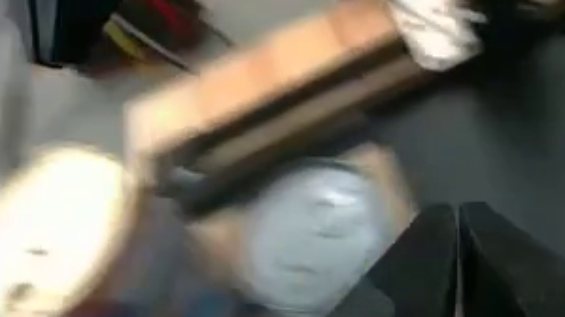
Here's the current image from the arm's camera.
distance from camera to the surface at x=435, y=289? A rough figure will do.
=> About 7 cm
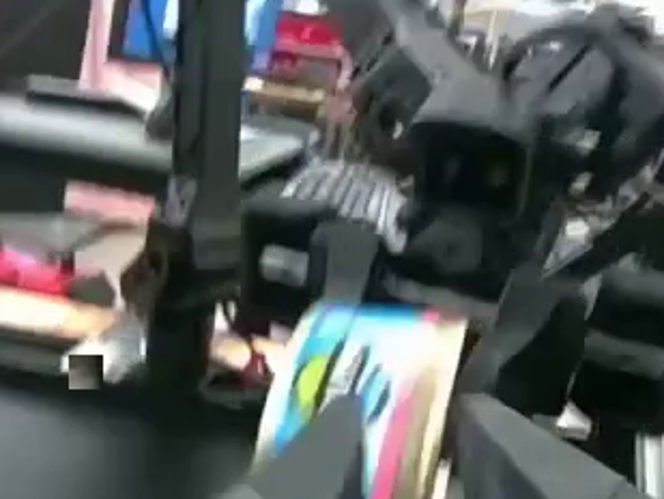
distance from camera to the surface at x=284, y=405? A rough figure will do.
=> About 19 cm
